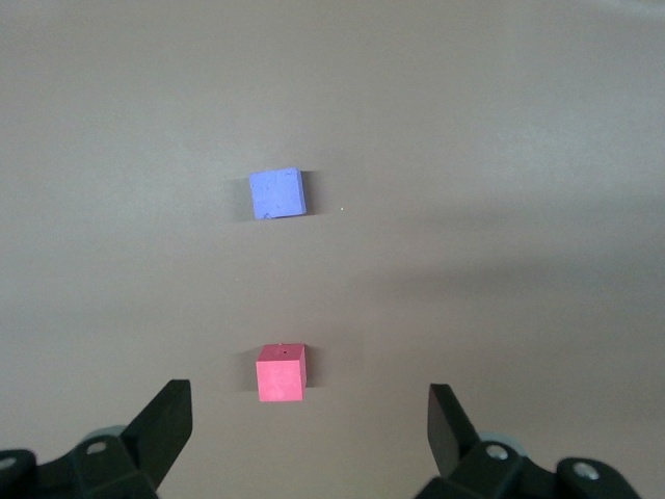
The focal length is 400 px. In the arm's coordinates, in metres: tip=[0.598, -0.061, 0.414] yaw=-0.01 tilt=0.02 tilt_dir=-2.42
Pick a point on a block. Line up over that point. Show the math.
Block: pixel (281, 363)
Where the gripper would land: (333, 267)
Offset right in the picture ≈ -0.073 m
Offset up in the picture ≈ -0.123 m
Picture right, in the arm's axes = (cos(yaw), sin(yaw)) = (cos(-0.01), sin(-0.01)) = (1.000, -0.010)
Picture up, in the arm's axes = (-sin(yaw), cos(yaw)) = (0.010, 1.000)
Move = offset right × picture right + offset up × picture up = -0.073 × (1.000, -0.010) + (-0.123) × (0.010, 1.000) = (-0.074, -0.122) m
Goal = tip + move = (0.598, -0.061) + (-0.074, -0.122) = (0.524, -0.183) m
Length of the move = √((-0.074)² + (-0.122)²) = 0.143 m
Lined up already (within 0.02 m)? 0.143 ≥ 0.02, so no
